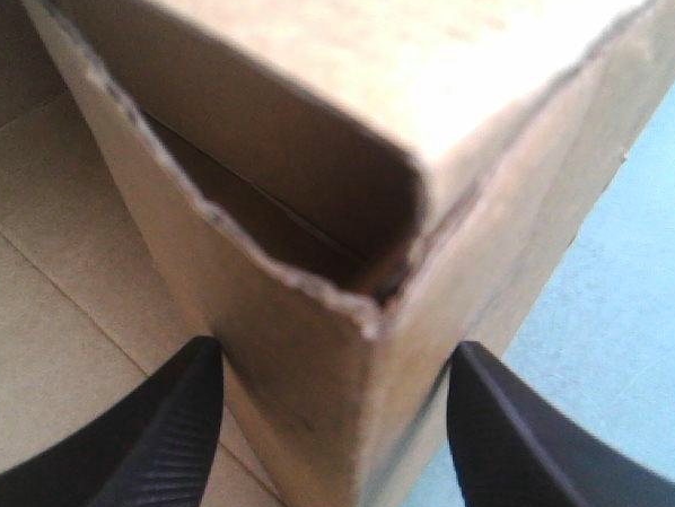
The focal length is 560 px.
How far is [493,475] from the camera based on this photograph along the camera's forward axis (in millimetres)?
95

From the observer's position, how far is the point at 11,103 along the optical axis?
0.951 feet

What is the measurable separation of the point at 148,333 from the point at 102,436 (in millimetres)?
162

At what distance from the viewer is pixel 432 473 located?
8.34 inches

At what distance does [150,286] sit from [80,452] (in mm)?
178

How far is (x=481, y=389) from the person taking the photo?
100 mm

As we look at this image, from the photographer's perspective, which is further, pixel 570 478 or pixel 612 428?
pixel 612 428

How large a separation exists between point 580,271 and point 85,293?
8.77 inches

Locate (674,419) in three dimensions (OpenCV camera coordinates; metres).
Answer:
(0.133, 0.065, 0.227)

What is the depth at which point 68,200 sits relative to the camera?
26.9cm

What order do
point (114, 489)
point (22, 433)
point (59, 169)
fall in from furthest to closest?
point (59, 169) → point (22, 433) → point (114, 489)

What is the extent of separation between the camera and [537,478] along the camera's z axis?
0.252ft

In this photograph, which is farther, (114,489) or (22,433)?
(22,433)

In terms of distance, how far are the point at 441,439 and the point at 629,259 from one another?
131 millimetres

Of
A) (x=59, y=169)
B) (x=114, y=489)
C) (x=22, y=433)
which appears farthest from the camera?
(x=59, y=169)

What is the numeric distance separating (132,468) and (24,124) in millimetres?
278

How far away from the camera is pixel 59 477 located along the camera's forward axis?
0.069 metres

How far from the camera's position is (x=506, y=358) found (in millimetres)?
237

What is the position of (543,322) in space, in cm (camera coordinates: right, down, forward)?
(9.0, 3.0, 24.7)

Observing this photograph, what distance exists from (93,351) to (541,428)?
0.640 ft

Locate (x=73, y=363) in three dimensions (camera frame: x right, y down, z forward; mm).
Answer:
(-106, 44, 227)

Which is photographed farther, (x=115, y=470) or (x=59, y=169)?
(x=59, y=169)

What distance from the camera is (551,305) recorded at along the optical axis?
0.251 meters
